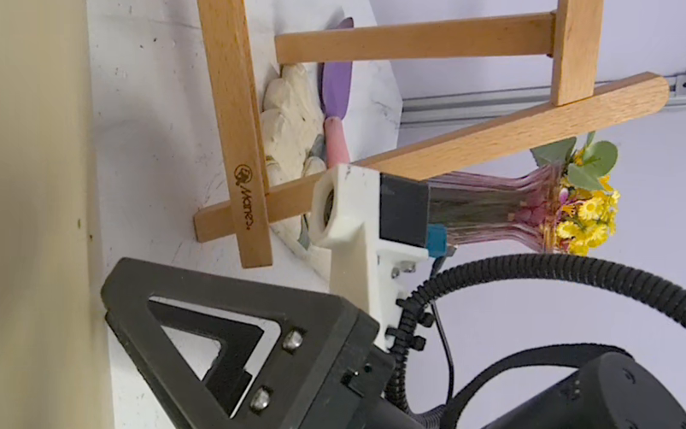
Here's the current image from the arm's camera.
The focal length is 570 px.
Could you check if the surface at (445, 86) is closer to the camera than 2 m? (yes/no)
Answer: Yes.
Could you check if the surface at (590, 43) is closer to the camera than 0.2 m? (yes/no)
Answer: No.
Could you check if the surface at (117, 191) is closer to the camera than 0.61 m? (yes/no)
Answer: Yes.
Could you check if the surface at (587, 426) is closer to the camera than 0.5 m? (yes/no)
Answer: Yes.
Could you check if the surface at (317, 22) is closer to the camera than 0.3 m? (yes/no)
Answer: No.
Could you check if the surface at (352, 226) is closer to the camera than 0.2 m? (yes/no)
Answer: No.
